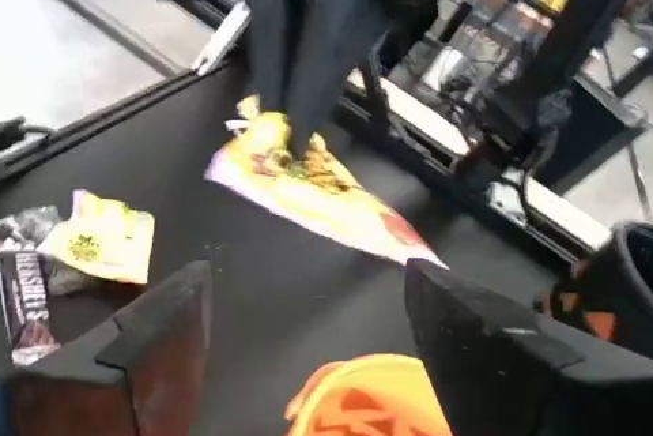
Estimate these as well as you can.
- Is the breadth of the packet at x=99, y=241 smaller than 4.7 cm? (yes/no)
= no
